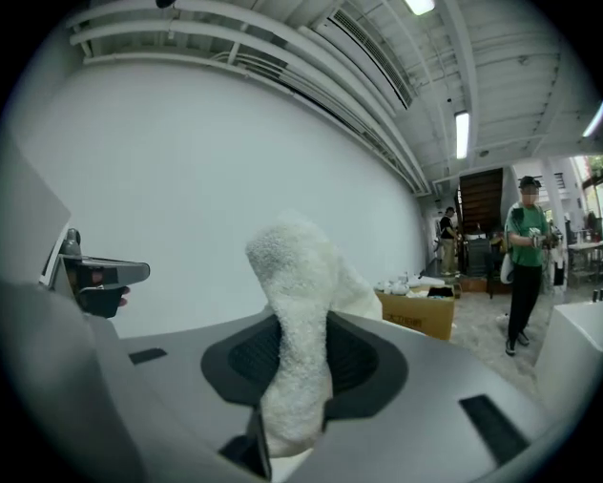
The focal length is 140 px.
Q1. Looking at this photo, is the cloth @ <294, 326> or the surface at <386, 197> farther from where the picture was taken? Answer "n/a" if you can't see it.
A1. The surface at <386, 197>

